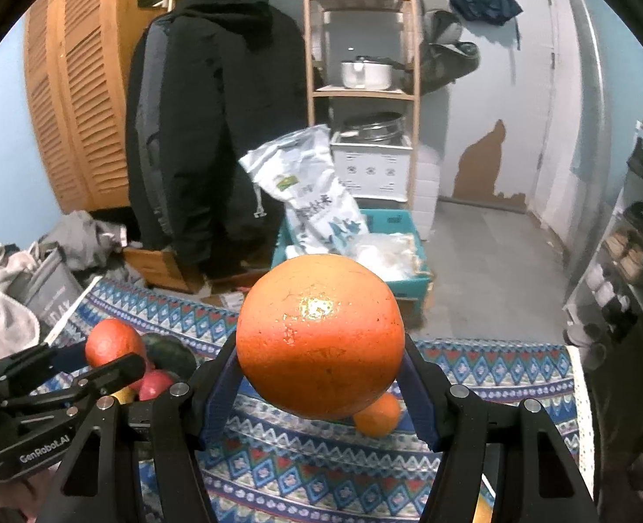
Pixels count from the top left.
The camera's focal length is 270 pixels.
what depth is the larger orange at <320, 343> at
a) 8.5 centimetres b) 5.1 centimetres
a) 8.5 centimetres
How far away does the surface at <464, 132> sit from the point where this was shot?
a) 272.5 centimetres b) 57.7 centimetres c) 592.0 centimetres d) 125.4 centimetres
d) 125.4 centimetres
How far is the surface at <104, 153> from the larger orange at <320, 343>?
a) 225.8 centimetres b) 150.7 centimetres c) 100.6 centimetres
c) 100.6 centimetres
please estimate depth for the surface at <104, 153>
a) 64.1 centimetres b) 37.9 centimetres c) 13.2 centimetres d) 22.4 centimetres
a) 64.1 centimetres
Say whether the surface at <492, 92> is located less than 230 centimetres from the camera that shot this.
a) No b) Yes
b) Yes
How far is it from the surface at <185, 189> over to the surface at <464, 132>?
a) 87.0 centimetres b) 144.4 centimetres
b) 144.4 centimetres
